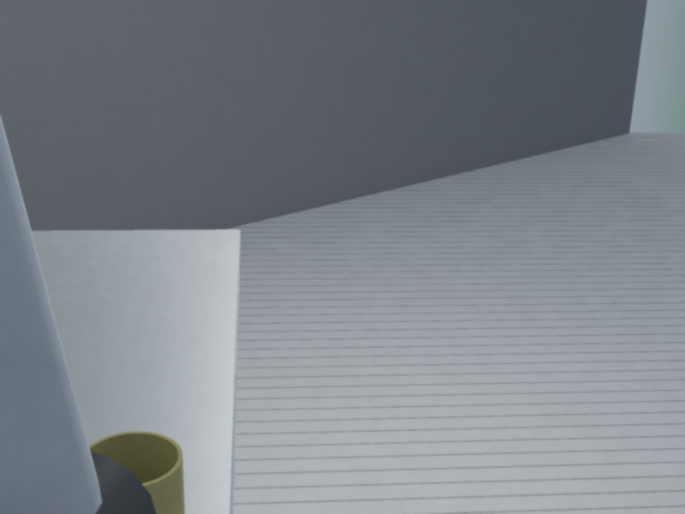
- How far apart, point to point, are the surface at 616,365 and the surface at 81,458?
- The distance is about 248.9cm.
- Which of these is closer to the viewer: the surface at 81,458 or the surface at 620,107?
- The surface at 81,458 is nearer the lens.
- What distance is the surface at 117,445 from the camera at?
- 74.0cm.
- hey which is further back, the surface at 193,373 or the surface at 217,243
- That would be the surface at 217,243.
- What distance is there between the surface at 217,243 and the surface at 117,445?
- Close to 63.2cm.
